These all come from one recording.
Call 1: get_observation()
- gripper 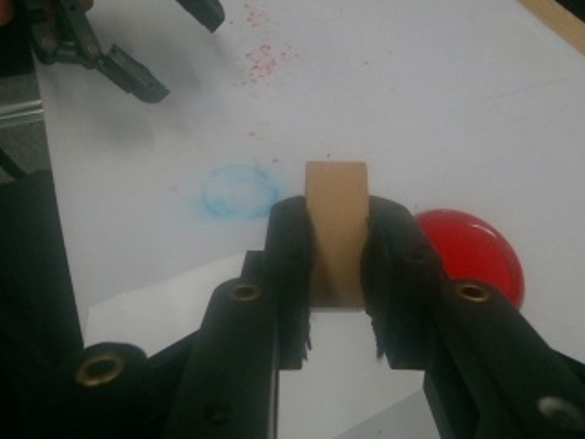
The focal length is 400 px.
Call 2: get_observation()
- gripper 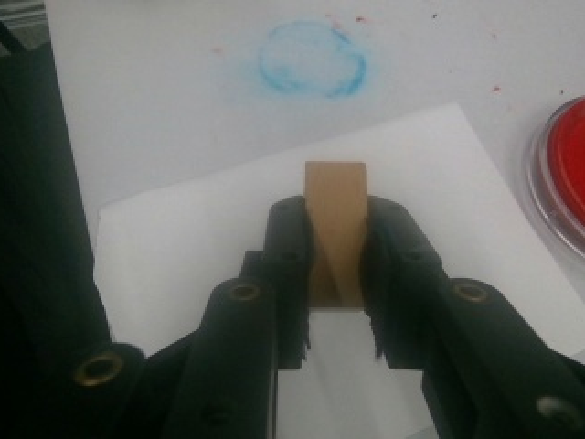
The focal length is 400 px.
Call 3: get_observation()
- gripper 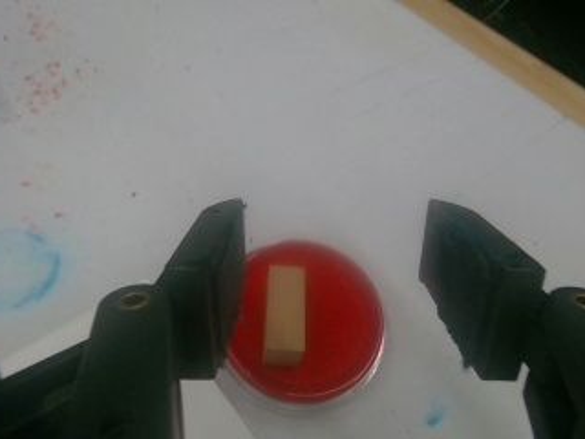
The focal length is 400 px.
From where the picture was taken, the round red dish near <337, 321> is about 18.1 cm away.
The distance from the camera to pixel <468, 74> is 34.0 cm.
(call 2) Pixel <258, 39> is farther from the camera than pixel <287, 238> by 9.6 cm.
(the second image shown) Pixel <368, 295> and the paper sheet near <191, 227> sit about 7.9 cm from each other.
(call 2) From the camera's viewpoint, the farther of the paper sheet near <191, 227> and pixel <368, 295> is the paper sheet near <191, 227>.
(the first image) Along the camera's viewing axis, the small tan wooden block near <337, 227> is 9.6 cm out.
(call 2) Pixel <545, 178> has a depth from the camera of 15.0 cm.
